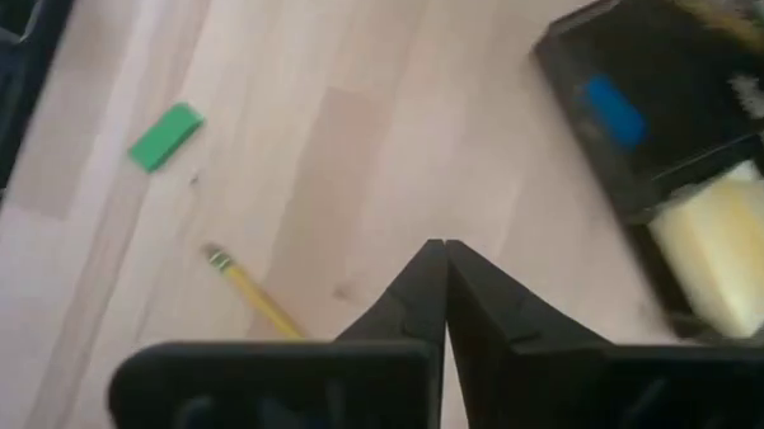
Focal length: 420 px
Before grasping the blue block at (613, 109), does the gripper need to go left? no
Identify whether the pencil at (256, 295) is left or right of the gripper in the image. Left, that's it.
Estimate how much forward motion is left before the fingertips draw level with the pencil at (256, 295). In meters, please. 0.130 m in the pointing direction.
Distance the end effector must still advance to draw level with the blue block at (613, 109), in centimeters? 14.8 cm.
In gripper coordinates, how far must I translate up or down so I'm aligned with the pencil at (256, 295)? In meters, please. The gripper should go 0.095 m down.
